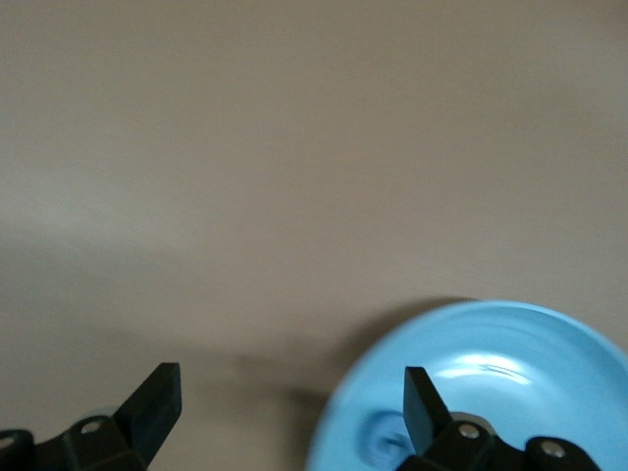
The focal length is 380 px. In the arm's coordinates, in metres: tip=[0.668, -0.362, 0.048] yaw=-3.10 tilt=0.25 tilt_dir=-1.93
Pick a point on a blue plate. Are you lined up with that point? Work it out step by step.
Blue plate: at (517, 365)
Going straight down, the gripper lands at: (290, 361)
Gap right in the image ≈ 0.133 m
Gap up in the image ≈ -0.007 m
Image right, in the arm's axes = (cos(yaw), sin(yaw)) = (cos(-3.10), sin(-3.10)) = (-0.999, -0.042)
Image up, in the arm's axes = (-sin(yaw), cos(yaw)) = (0.042, -0.999)
Move = gap right × image right + gap up × image up = 0.133 × (-0.999, -0.042) + (-0.007) × (0.042, -0.999) = (-0.133, 0.001) m
Target = tip + move = (0.668, -0.362) + (-0.133, 0.001) = (0.535, -0.361) m
Distance to move = √((-0.133)² + 0.001²) = 0.133 m
Lined up (within 0.02 m)? 0.133 ≥ 0.02, so no
